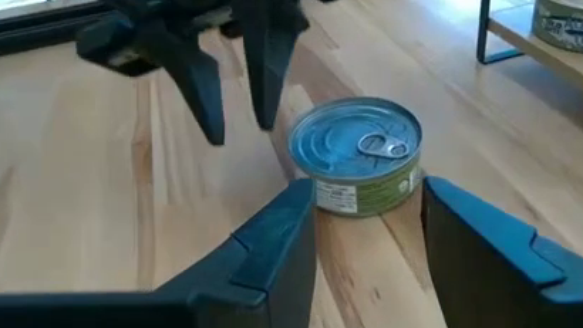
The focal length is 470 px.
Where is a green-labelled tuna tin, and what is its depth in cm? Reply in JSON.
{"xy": [356, 137], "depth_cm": 29.5}
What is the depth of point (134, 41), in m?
0.280
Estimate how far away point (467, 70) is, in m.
0.413
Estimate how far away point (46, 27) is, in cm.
53.4
